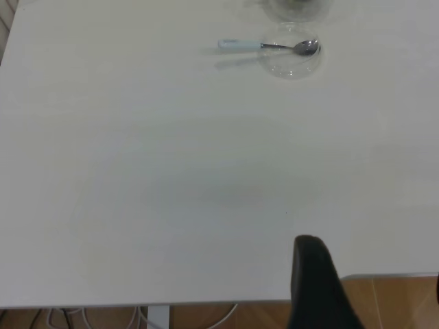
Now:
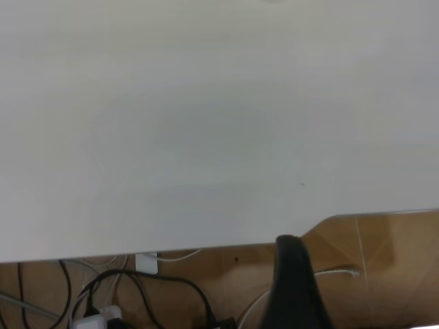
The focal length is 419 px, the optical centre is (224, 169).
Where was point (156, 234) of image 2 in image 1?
[173, 285]
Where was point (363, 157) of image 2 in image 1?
[377, 219]
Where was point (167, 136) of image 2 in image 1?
[190, 192]
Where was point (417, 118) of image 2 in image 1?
[428, 184]
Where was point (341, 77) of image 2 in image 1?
[354, 145]
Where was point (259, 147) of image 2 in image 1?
[276, 205]
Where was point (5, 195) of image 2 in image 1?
[34, 241]
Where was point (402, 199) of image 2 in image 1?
[418, 261]
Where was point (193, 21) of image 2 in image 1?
[219, 93]
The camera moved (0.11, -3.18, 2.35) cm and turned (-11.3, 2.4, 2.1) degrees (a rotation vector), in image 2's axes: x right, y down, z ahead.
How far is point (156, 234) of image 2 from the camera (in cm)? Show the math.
In image 1: (173, 285)
Lens distortion: small
With the camera's turn undone = (173, 285) rotated by (11.3, -2.4, -2.1) degrees = (160, 202)
Parallax in y = 202 - 234 = -32 px
Pixels from centre = 202 - 169 = 33 px
Depth = (focal length * move down - pixels from centre * move ahead) / parallax = (419 * (-3.18) - 33 * 2.35) / (-32) = (-1332.42 - 77.55) / (-32) = -1409.97 / (-32) = 44.1 cm
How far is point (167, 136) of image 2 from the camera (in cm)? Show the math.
In image 1: (190, 192)
Lens distortion: small
With the camera's turn undone = (190, 192) rotated by (11.3, -2.4, -2.1) degrees = (171, 110)
Parallax in y = 110 - 136 = -26 px
Pixels from centre = 110 - 169 = -59 px
Depth = (focal length * move down - pixels from centre * move ahead) / parallax = (419 * (-3.18) - (-59) * 2.35) / (-26) = (-1332.42 - (-138.65)) / (-26) = -1193.77 / (-26) = 45.9 cm
